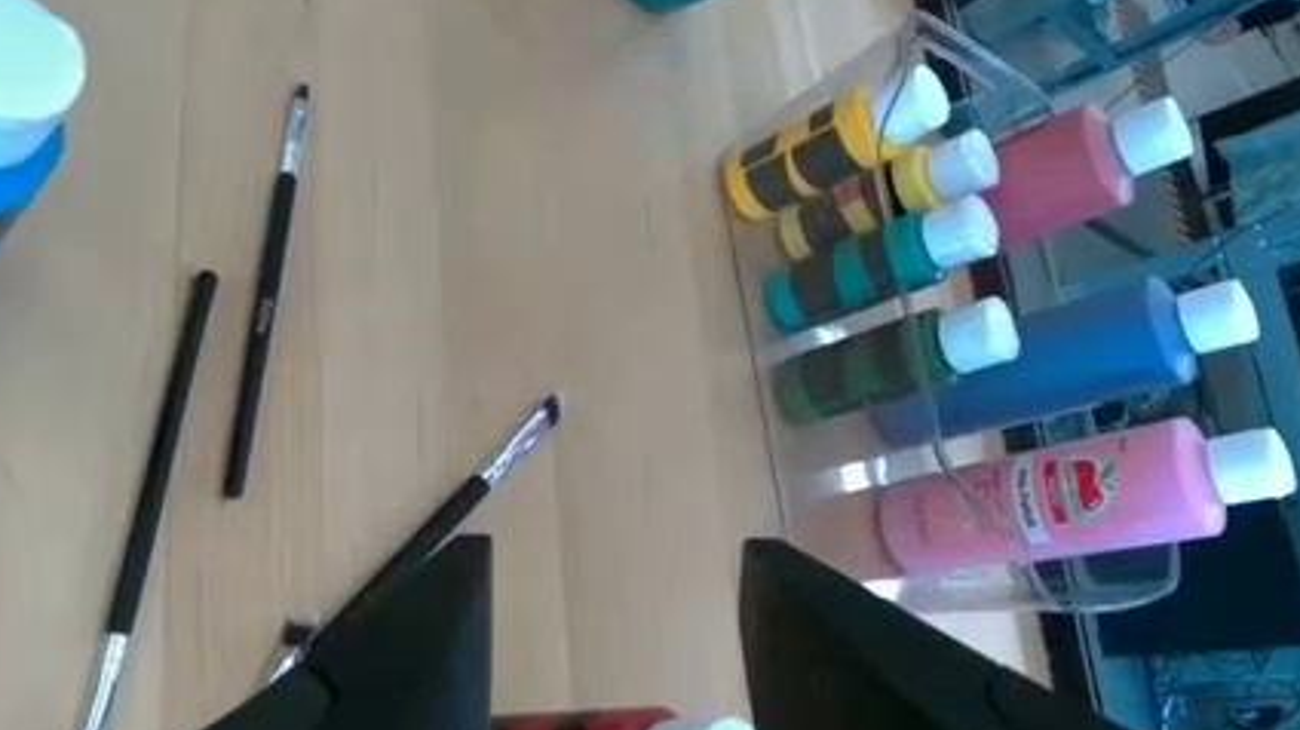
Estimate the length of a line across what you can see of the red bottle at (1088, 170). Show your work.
Actual size ≈ 4.7 cm
Opposite edges: (1067, 111), (1104, 212)
Size in pixels = √((1104 − 1067)² + (212 − 111)²) = 108 px
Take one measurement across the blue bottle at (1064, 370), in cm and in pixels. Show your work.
Actual size ≈ 4.7 cm
Opposite edges: (1049, 308), (1074, 409)
Size in pixels = √((1074 − 1049)² + (409 − 308)²) = 104 px
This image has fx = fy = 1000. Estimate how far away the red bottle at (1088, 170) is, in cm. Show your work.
Distance = focal length × actual size ÷ size in pixels = 1000 × 4.7 ÷ 108 = 43.5 cm
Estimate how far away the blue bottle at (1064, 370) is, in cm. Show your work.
Distance = focal length × actual size ÷ size in pixels = 1000 × 4.7 ÷ 104 = 45.2 cm
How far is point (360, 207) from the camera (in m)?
0.333
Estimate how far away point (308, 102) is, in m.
0.329
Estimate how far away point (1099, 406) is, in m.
0.462
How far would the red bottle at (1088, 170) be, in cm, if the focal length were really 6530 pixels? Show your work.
Distance = focal length × actual size ÷ size in pixels = 6530 × 4.7 ÷ 108 = 284.2 cm
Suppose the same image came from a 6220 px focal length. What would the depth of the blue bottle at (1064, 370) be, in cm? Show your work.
Distance = focal length × actual size ÷ size in pixels = 6220 × 4.7 ÷ 104 = 281.1 cm
